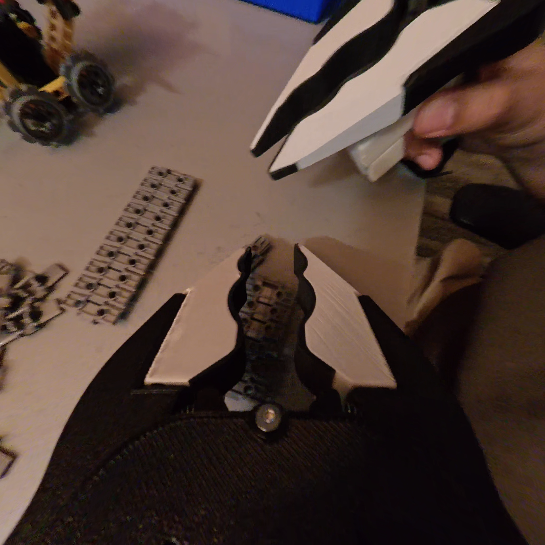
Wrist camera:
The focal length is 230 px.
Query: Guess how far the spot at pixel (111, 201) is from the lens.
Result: 178 mm.
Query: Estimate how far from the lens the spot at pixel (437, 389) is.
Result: 62 mm.
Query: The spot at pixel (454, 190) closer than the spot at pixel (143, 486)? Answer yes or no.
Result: No.
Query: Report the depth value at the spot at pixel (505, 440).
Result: 114 mm.
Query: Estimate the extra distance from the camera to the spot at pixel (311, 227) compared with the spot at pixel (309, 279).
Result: 76 mm.
